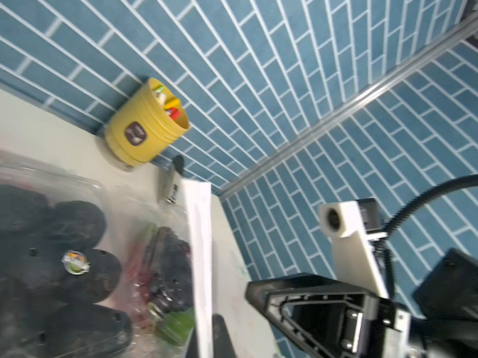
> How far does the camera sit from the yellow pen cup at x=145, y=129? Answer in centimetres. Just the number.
48.6
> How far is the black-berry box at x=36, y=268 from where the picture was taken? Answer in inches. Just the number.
8.5
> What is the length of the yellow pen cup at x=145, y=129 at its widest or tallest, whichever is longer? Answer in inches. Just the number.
6.9
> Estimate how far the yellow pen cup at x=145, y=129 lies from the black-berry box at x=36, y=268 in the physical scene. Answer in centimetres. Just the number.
31.0
